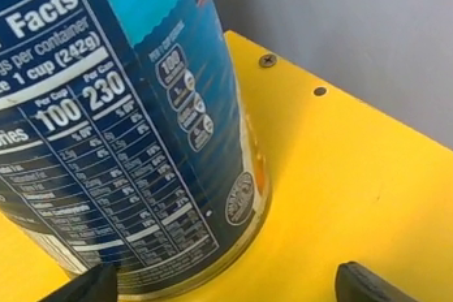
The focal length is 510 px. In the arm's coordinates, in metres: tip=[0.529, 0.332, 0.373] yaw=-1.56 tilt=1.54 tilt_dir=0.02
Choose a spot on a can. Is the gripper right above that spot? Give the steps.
Can: at (35, 27)
Where the gripper would land: (239, 295)
Error right in the picture ≈ -0.013 m
Error up in the picture ≈ 0.003 m
Picture right, in the arm's axes = (cos(yaw), sin(yaw)) = (cos(-1.56), sin(-1.56)) = (0.011, -1.000)
Picture up, in the arm's axes = (-sin(yaw), cos(yaw)) = (1.000, 0.011)
Move = error right · picture right + error up · picture up = -0.013 · (0.011, -1.000) + 0.003 · (1.000, 0.011) = (0.003, 0.013) m
Goal = tip + move = (0.529, 0.332) + (0.003, 0.013) = (0.532, 0.345) m
Length of the move = √(0.003² + 0.013²) = 0.013 m
Lined up (within 0.02 m)? 0.013 < 0.02, so yes
